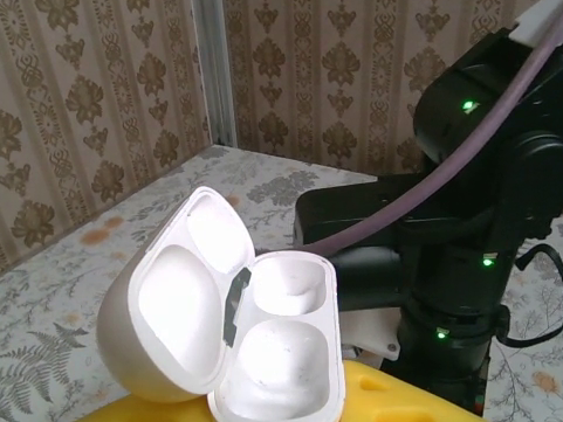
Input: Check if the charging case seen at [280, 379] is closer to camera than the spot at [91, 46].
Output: yes
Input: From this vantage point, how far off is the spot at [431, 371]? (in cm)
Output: About 29.0 centimetres from the camera.
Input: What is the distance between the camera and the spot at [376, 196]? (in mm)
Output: It's about 251 millimetres away.
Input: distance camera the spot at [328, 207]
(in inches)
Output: Roughly 9.6 inches from the viewpoint.
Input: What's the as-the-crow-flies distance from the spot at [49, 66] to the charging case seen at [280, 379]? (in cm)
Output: About 66.7 centimetres apart.
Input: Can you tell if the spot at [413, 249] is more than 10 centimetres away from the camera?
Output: yes
